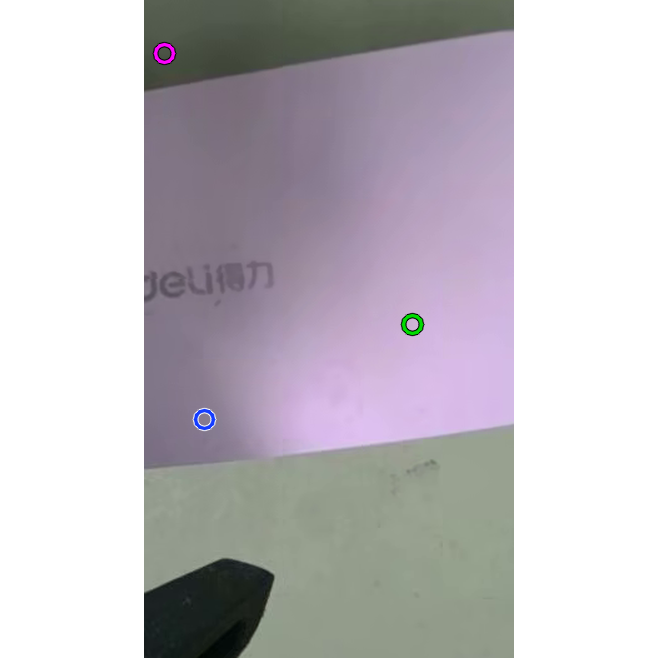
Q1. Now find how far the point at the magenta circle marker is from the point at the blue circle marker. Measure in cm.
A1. roughly 6.9 centimeters

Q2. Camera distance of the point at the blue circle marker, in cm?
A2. roughly 13.0 centimeters

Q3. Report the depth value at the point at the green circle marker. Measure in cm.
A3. roughly 12.7 centimeters

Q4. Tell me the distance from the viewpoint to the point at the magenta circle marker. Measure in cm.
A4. roughly 14.5 centimeters

